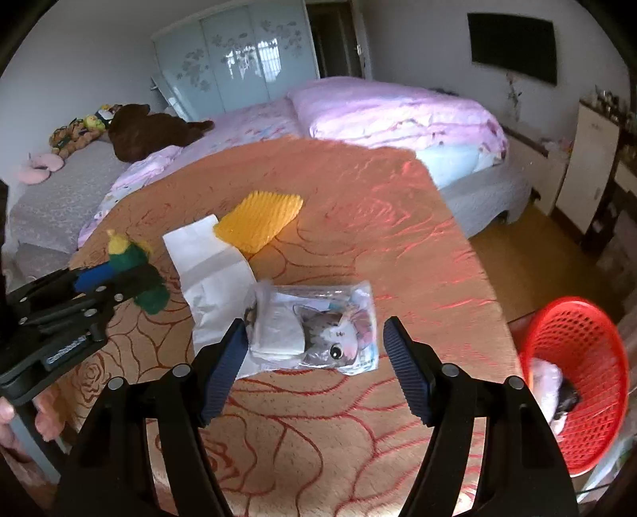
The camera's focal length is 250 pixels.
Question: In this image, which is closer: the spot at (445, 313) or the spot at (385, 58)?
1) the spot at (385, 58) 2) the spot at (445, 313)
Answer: 2

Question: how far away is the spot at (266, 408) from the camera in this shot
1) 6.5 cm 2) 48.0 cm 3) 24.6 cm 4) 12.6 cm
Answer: 4

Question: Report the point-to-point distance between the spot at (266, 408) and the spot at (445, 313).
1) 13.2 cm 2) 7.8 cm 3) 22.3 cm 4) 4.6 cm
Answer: 1

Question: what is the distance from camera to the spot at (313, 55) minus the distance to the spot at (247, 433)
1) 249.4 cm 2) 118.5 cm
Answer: 1

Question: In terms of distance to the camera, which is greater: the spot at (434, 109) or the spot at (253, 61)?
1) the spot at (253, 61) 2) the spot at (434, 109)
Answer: 1

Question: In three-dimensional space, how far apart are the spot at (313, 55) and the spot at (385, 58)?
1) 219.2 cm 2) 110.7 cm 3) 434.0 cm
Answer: 2

